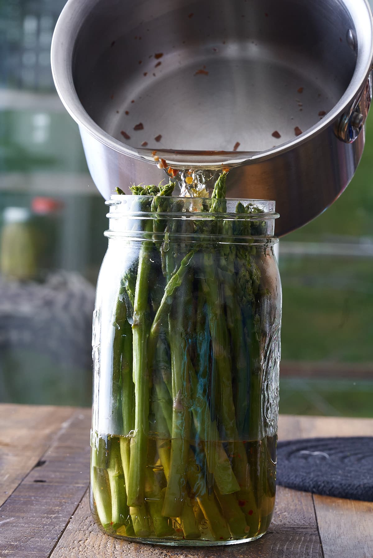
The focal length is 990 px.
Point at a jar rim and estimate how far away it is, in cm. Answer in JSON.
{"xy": [189, 204], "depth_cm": 49.9}
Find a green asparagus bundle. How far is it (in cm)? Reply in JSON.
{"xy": [186, 379], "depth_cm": 49.0}
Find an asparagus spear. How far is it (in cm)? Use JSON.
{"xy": [140, 369], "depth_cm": 49.2}
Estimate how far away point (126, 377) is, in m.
0.50
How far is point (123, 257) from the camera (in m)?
0.52
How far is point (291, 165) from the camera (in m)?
0.57
